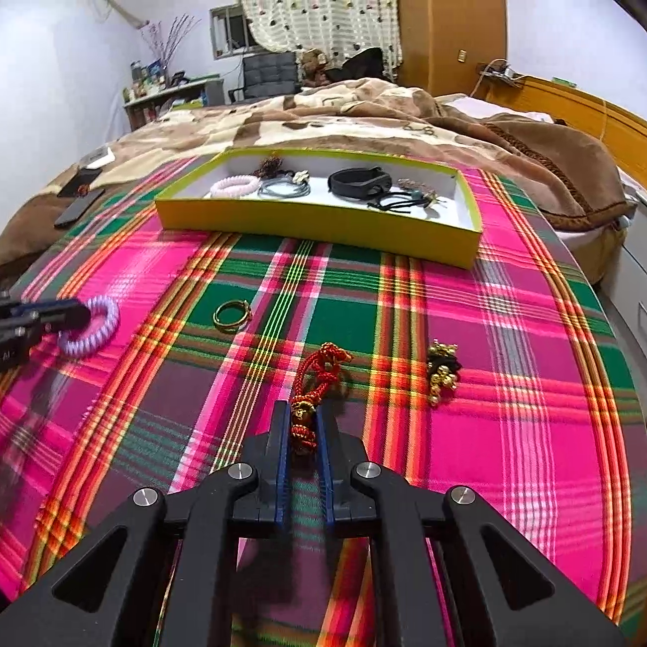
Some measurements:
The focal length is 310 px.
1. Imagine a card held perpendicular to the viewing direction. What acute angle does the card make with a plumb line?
48°
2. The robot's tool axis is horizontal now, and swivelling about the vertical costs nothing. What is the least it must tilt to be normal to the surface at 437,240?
0°
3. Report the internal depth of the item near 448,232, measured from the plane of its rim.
3.0 centimetres
